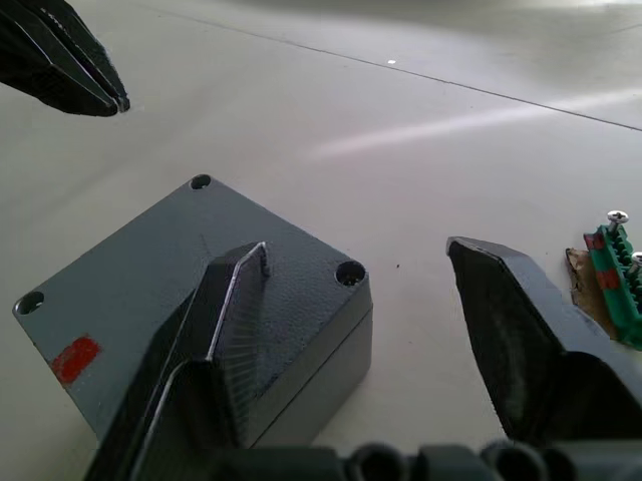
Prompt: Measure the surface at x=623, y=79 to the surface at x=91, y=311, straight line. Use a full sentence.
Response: Taking depth into account, the surface at x=623, y=79 and the surface at x=91, y=311 are 32.0 centimeters apart.

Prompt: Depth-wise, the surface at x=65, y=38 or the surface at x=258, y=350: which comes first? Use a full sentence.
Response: Comparing the surface at x=65, y=38 with the surface at x=258, y=350, the nearer to the camera is the surface at x=258, y=350.

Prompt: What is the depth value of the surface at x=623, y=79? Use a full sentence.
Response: Relative to the camera, the surface at x=623, y=79 sits at a depth of 25.1 centimeters.

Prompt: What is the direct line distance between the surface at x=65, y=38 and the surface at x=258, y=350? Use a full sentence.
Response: The Euclidean distance from the surface at x=65, y=38 to the surface at x=258, y=350 measures 11.7 centimeters.

